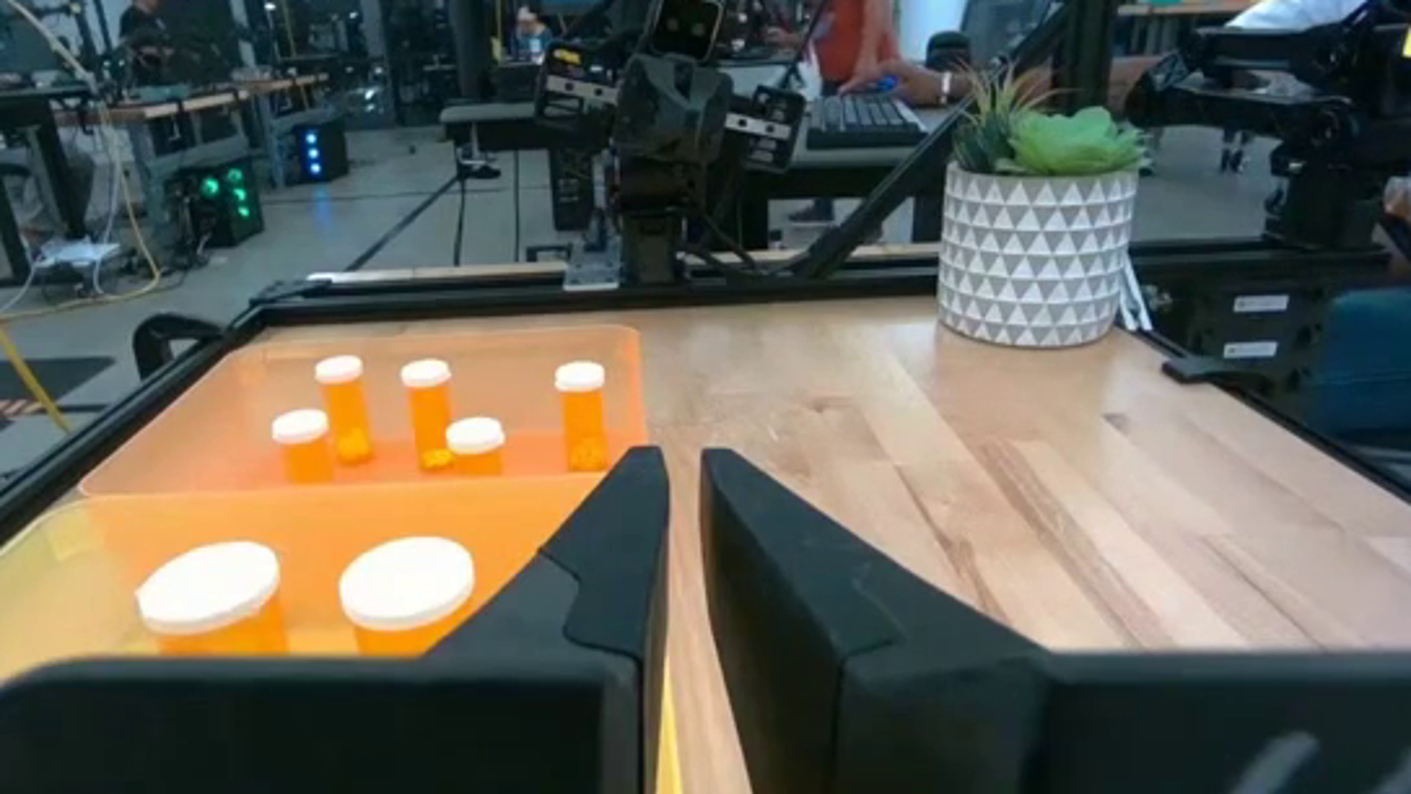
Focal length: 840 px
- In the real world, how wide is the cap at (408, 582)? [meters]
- About 0.044 meters.
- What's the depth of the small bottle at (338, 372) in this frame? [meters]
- About 0.489 meters.
